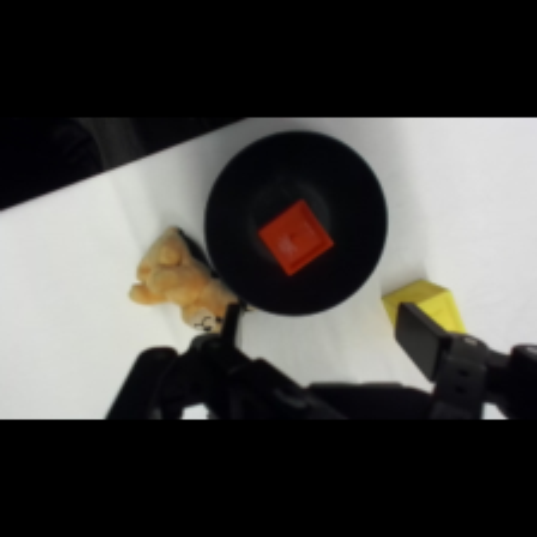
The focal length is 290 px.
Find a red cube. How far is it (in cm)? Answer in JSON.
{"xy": [298, 236], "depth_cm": 32.8}
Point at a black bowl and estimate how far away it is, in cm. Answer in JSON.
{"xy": [240, 197], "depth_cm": 31.8}
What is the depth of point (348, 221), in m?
0.320
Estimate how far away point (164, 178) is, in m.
0.326
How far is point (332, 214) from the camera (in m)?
0.334
